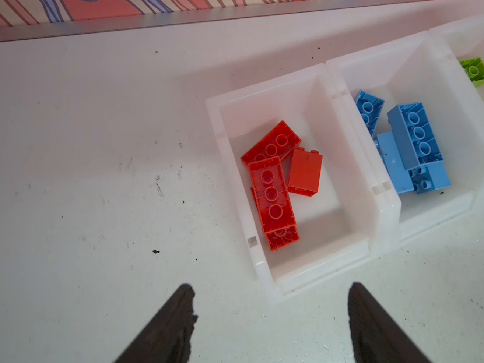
gripper advance needed to reach the small blue brick @ (385, 143) ... 186 millimeters
the small blue brick @ (385, 143) horizontal side vs hand ... right
